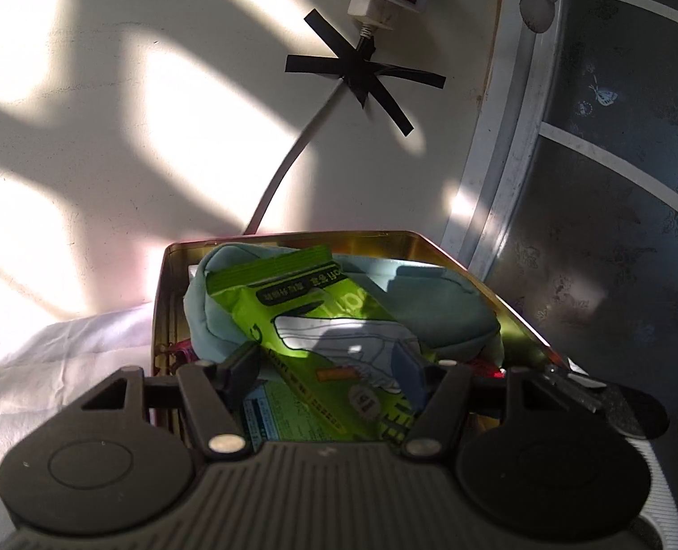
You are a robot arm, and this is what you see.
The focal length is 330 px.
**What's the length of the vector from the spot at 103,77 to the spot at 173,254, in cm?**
19.1 cm

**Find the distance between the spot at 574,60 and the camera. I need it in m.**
0.338 m

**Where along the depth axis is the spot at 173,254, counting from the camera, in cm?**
31.2 cm

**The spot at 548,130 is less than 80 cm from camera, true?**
Yes

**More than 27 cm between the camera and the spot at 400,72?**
Yes

